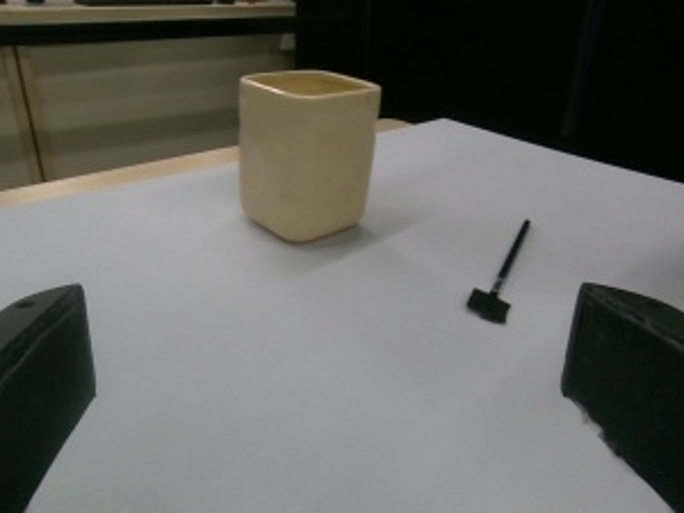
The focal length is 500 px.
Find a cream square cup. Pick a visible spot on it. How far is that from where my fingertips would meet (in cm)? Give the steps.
Where the fingertips would meet: pixel (318, 302), depth ≈ 11.4 cm
Cream square cup: pixel (306, 108), depth ≈ 31.6 cm
Ahead = object depth - fingertip depth = 31.6 - 11.4 = 20.2 cm
Right of the fingertips ≈ 0.9 cm
Down from the fingertips ≈ -11.1 cm
Straight-line distance = sqrt(ahead^2 + right^2 + down^2) = sqrt(20.2^2 + 0.9^2 + (-11.1)^2) = 23.1 cm
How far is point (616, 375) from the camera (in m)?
0.078
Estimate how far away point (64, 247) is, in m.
0.360
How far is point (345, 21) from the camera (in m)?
1.415
